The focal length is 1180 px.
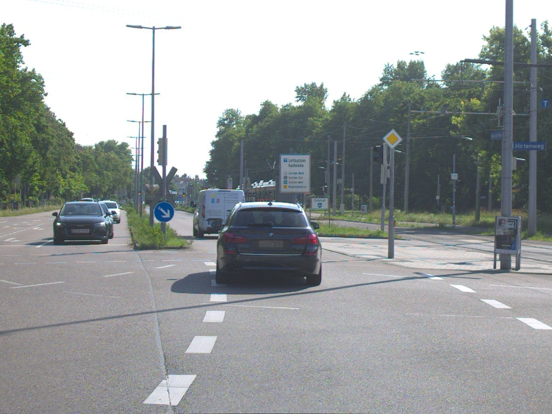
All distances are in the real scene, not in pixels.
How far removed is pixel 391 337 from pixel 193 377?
394 centimetres

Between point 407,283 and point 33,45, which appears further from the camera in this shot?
point 33,45

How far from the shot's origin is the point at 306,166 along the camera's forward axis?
7379cm

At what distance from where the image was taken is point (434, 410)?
8.93 m

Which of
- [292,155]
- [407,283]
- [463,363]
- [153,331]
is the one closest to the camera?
[463,363]

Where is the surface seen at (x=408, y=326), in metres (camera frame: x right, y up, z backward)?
(1.70, -1.52, -15.19)

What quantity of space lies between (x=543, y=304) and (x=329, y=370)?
899cm

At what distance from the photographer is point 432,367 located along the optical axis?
36.8ft

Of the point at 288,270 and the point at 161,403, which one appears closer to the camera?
the point at 161,403

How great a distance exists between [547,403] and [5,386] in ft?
14.4

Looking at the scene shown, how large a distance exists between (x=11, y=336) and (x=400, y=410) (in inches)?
233

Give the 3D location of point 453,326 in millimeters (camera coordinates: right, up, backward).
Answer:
(2275, -1522, -15177)

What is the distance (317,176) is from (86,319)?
58843 millimetres

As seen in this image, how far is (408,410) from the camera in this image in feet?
29.2

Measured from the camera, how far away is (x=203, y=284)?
21.3m

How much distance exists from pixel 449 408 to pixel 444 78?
46.9m

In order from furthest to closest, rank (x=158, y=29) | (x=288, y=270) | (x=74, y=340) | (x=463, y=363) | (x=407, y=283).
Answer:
(x=158, y=29) > (x=407, y=283) > (x=288, y=270) > (x=74, y=340) > (x=463, y=363)

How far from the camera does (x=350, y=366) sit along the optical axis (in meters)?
11.1

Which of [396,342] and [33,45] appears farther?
[33,45]

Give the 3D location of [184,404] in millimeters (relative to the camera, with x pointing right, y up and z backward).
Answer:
(-700, -1502, -9075)

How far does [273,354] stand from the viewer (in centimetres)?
1200

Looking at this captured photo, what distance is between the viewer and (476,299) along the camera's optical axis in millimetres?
19553

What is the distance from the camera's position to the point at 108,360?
11.3m
